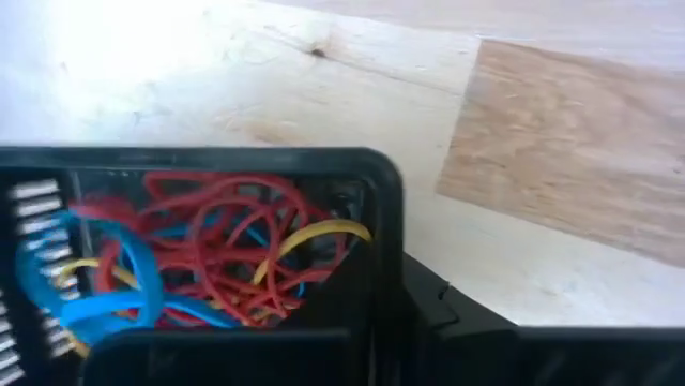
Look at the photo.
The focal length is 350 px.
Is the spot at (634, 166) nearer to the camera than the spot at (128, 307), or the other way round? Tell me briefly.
Looks like the spot at (634, 166).

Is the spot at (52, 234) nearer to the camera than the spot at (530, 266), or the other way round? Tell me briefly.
Looks like the spot at (530, 266).

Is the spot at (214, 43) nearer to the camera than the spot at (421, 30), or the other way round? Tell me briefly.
Looks like the spot at (421, 30).

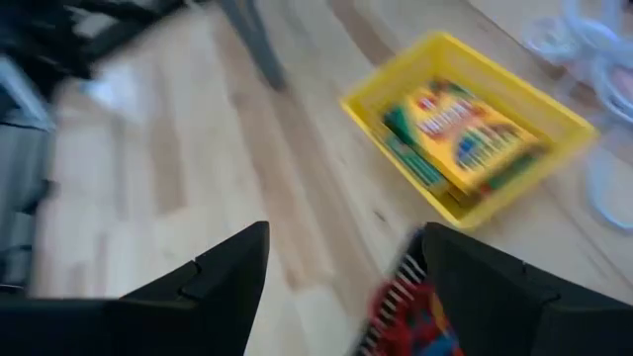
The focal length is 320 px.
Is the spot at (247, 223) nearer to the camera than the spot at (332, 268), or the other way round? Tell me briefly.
Looks like the spot at (332, 268).

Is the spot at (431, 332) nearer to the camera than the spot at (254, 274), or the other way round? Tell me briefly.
Looks like the spot at (254, 274).

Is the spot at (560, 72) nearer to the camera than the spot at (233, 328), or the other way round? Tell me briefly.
Looks like the spot at (233, 328).

